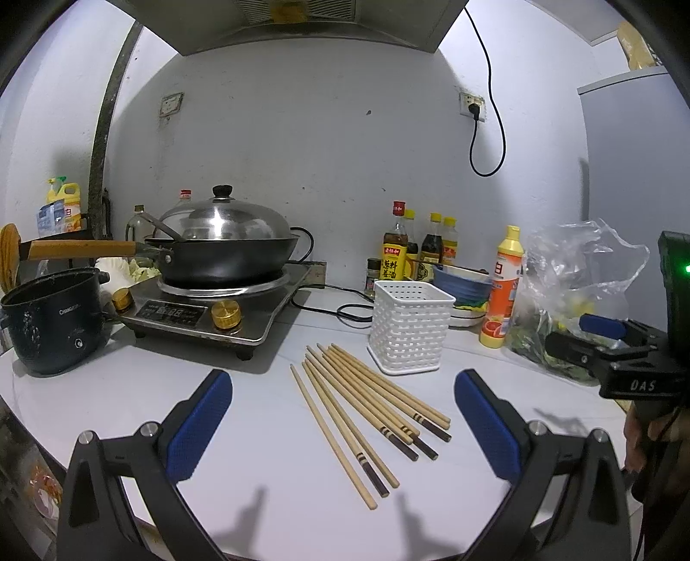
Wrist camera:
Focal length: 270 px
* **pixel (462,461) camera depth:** 211 millimeters.
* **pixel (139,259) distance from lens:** 626 millimeters.
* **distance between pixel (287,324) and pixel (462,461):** 402 millimeters.
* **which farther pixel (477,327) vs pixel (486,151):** Pixel (486,151).
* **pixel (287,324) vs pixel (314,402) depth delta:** 221 millimeters.
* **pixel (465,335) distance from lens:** 518 millimeters.
